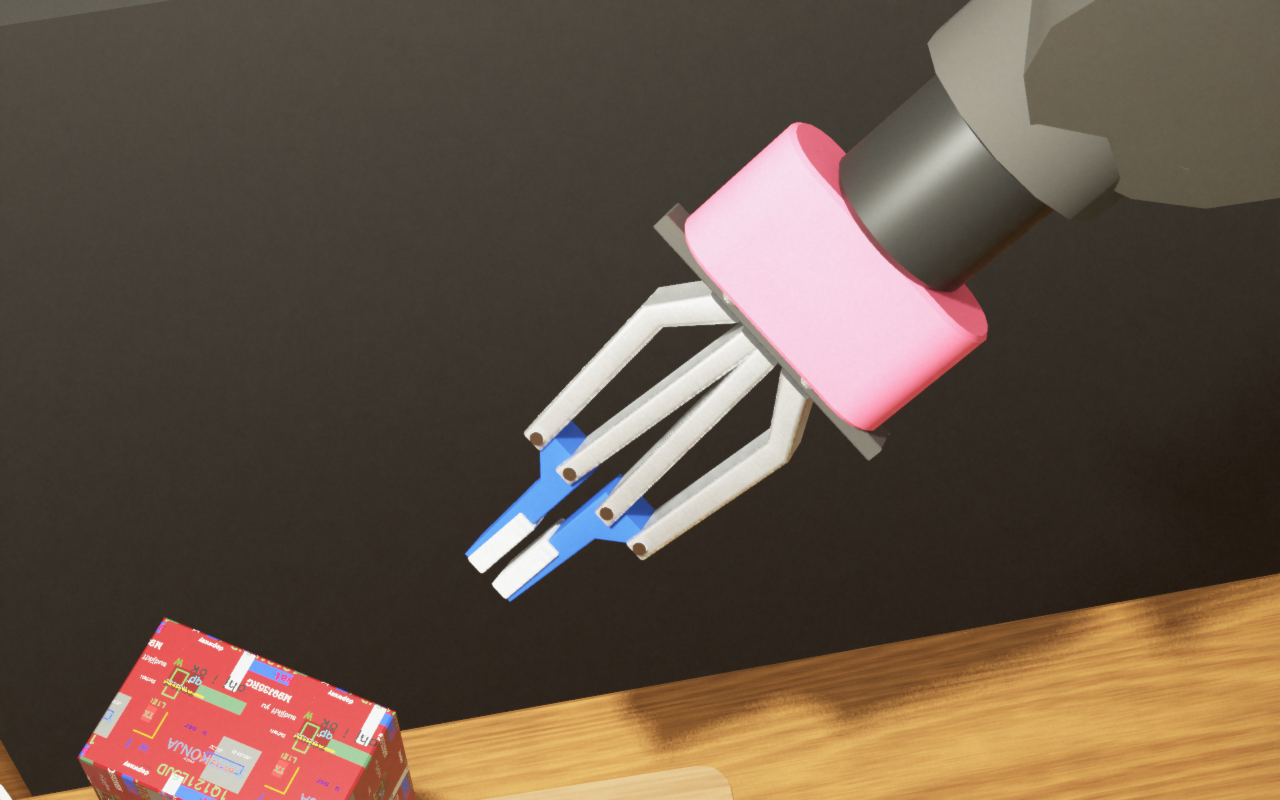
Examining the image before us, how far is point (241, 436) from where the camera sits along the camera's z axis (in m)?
1.302

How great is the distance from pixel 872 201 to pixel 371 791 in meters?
0.294

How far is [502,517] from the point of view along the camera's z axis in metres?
0.753

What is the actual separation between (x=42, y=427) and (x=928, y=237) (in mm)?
718

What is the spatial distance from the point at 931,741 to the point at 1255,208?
0.458 meters

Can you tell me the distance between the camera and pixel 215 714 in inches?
32.23

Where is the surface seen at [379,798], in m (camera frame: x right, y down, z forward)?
(-0.092, 0.140, 0.837)

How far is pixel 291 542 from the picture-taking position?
4.607 feet

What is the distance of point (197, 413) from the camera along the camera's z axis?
127.6cm

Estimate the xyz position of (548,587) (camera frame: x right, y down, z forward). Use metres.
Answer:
(-0.058, 0.119, 1.509)

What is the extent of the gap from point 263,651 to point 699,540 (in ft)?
0.936

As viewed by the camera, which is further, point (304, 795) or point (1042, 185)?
point (304, 795)

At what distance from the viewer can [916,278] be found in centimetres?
67.2

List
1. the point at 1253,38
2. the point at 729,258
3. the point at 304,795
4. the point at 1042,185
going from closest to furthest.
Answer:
the point at 1253,38
the point at 1042,185
the point at 729,258
the point at 304,795

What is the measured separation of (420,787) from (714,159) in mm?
366

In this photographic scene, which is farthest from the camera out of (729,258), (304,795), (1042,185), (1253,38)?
(304,795)

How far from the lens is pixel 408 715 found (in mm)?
1621

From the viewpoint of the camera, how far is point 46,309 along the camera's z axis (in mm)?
1176

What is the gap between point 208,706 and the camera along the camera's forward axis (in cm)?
82.0

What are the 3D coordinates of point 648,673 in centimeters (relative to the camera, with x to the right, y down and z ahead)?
(0.6, 18.8, 163.8)

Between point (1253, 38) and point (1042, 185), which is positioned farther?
point (1042, 185)

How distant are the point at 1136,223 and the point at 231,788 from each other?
677 mm

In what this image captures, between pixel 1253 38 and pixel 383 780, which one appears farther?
pixel 383 780
